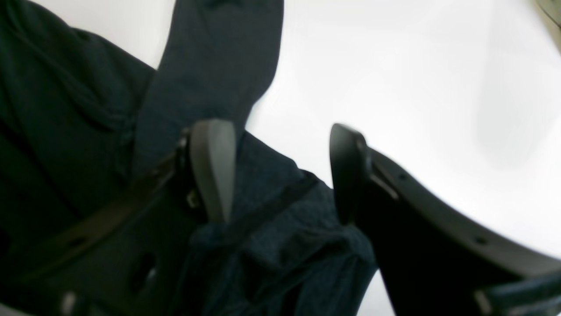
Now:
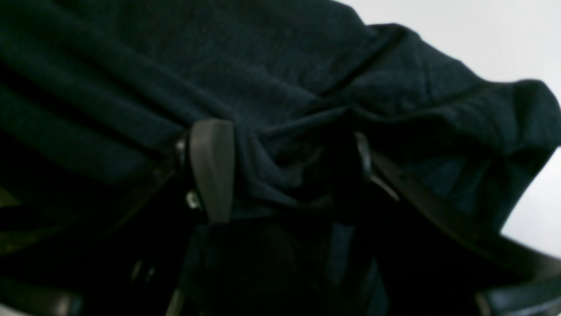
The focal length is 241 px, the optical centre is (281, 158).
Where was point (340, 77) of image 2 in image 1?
[284, 200]
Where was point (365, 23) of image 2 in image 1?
[301, 169]
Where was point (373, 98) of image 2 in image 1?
[301, 215]
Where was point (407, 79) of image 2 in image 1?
[320, 205]
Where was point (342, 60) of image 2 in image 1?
[286, 190]
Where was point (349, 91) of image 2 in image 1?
[289, 210]
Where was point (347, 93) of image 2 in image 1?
[287, 211]
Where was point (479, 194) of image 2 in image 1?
[357, 274]
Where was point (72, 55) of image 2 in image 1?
[118, 170]
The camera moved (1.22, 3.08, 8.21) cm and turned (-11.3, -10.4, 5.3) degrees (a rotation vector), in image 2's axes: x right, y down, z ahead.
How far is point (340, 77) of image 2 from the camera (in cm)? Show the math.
Same point in image 1: (284, 200)
Lens distortion: small
Corrected for the turn = (284, 200) rotated by (11.3, 10.4, -5.3) degrees = (330, 150)
Parallax in y = 150 - 77 = 73 px
Pixels from centre = 150 - 158 = -8 px
Depth = (focal length * move down - pixels from centre * move ahead) / parallax = (241 * 3.08 - (-8) * 8.21) / 73 = (742.28 - (-65.68)) / 73 = 807.96 / 73 = 11.1 cm
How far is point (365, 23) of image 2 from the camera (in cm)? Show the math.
Same point in image 1: (301, 169)
Lens distortion: small
Corrected for the turn = (301, 169) rotated by (11.3, 10.4, -5.3) degrees = (346, 117)
Parallax in y = 117 - 23 = 94 px
Pixels from centre = 117 - 158 = -41 px
Depth = (focal length * move down - pixels from centre * move ahead) / parallax = (241 * 3.08 - (-41) * 8.21) / 94 = (742.28 - (-336.61)) / 94 = 1078.89 / 94 = 11.5 cm
